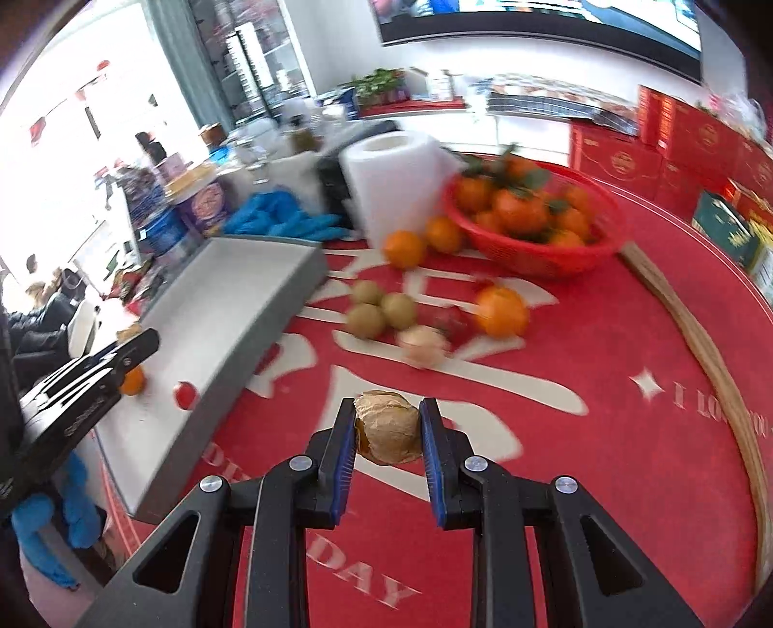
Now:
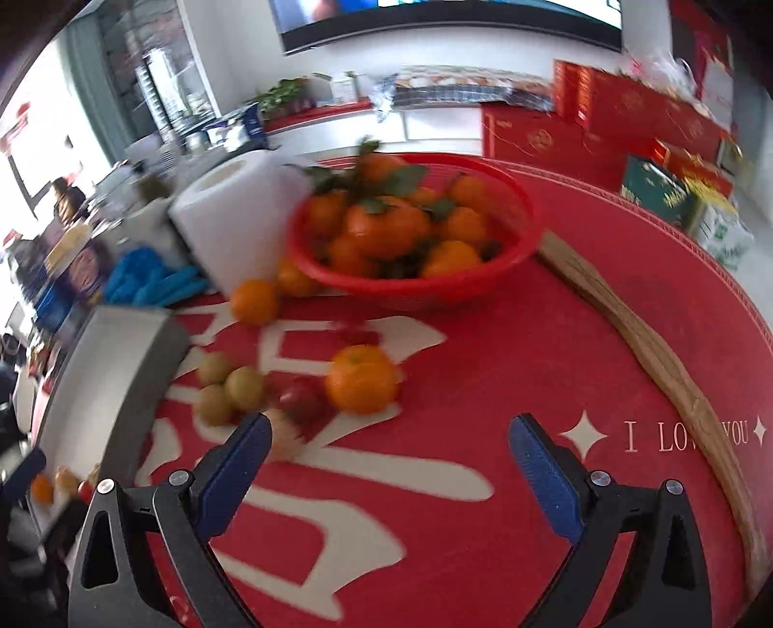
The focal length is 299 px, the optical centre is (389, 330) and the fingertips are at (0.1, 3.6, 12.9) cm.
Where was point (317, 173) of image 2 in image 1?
[470, 160]
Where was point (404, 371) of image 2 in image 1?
[526, 318]
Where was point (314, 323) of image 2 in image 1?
[452, 274]
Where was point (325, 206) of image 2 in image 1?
[474, 186]
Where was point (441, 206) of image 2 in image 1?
[558, 204]
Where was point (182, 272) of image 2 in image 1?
[324, 217]
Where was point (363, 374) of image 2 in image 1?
[508, 306]
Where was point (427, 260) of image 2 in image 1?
[550, 239]
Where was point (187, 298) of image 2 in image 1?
[326, 240]
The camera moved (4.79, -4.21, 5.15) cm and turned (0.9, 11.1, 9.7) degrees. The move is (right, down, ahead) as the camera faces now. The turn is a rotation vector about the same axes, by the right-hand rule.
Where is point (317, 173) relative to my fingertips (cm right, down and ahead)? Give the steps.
In image 1: (470, 160)
Lens distortion: too large to triangulate
Depth ~ 16.5 cm
Right of the camera ~ -4.5 cm
Down from the camera ~ -9.8 cm
From the fingertips = (right, down, depth) - fingertips = (-4.5, -9.8, 16.5) - (0.1, 3.6, 12.9) = (-4.6, -13.4, 3.6) cm
Would the fingertips close on that exact spot? no
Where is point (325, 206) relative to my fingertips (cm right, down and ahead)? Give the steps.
In image 1: (474, 186)
Lens distortion: too large to triangulate
Depth ~ 18.1 cm
Right of the camera ~ -4.2 cm
Down from the camera ~ -8.1 cm
From the fingertips = (right, down, depth) - fingertips = (-4.2, -8.1, 18.1) - (0.1, 3.6, 12.9) = (-4.3, -11.7, 5.2) cm
Would the fingertips close on that exact spot? no
